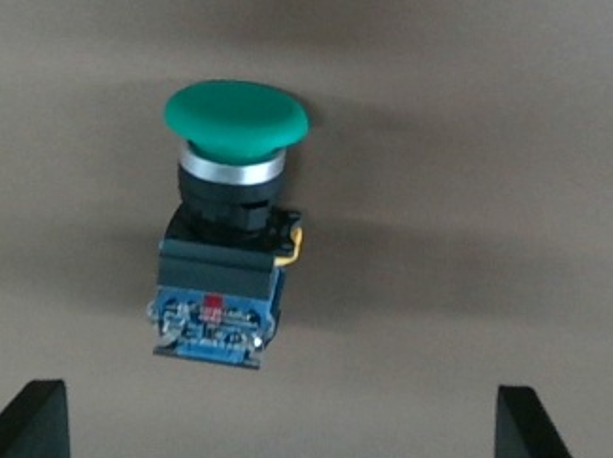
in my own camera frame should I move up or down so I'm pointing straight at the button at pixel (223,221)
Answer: Up.
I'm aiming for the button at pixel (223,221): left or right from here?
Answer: Left.
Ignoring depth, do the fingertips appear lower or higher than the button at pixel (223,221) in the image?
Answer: Lower.
